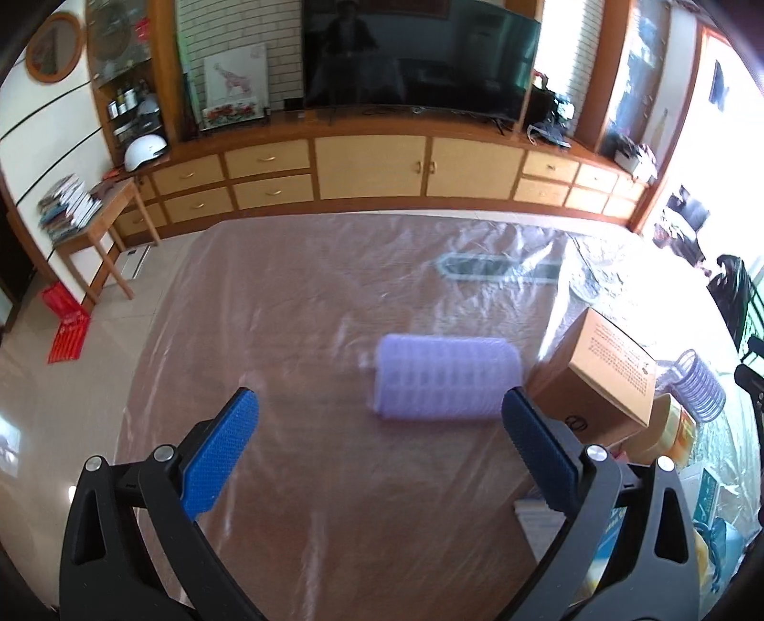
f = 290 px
The purple plastic roll at pixel x=447, y=382: how wide?
A. 7.9 centimeters
B. 1.1 centimeters
C. 4.1 centimeters
D. 2.1 centimeters
=> C.
Estimate depth: the wooden TV cabinet at pixel x=373, y=167.
A. 213.4 centimeters
B. 137.1 centimeters
=> B.
From where this photo was taken, how far away is the brown cardboard box at pixel x=602, y=373?
A. 37.3 centimeters
B. 19.6 centimeters
C. 10.3 centimeters
D. 71.1 centimeters
=> C.
Work out how far the plastic-covered wooden table at pixel x=334, y=478 is from the camera's viewpoint.
A. 12.5 centimeters
B. 6.7 centimeters
=> A.
How far is the wooden TV cabinet at pixel x=373, y=167 to the brown cardboard box at pixel x=602, y=373?
A. 254.0 centimeters
B. 87.1 centimeters
C. 148.7 centimeters
=> C.
